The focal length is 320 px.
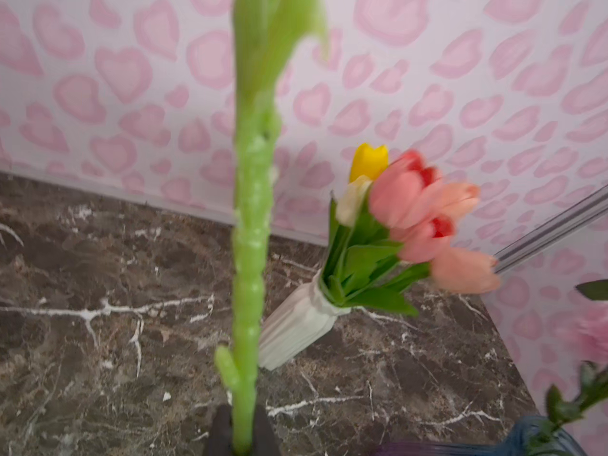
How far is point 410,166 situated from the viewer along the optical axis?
20.7 centimetres

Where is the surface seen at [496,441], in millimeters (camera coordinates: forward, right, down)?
(623, 320, 346)

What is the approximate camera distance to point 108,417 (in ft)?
1.070

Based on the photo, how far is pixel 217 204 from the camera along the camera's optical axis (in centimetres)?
60.6

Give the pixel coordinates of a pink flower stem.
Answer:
[251, 250]

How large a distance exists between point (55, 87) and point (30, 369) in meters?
0.346

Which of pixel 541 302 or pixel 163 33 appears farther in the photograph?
pixel 541 302

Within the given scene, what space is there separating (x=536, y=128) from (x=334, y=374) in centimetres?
50.4

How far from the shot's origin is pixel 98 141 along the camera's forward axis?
46.0 cm

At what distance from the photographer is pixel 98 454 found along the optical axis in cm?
30.4

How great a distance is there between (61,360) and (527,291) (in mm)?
951

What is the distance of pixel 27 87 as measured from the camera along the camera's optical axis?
1.252ft

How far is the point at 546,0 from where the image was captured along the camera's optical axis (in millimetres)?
475

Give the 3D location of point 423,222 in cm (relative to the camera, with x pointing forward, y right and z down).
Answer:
(23.4, 7.5, -0.3)

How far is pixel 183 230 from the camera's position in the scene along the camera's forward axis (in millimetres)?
529

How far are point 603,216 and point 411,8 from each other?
0.615m

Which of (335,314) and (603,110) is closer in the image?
(335,314)
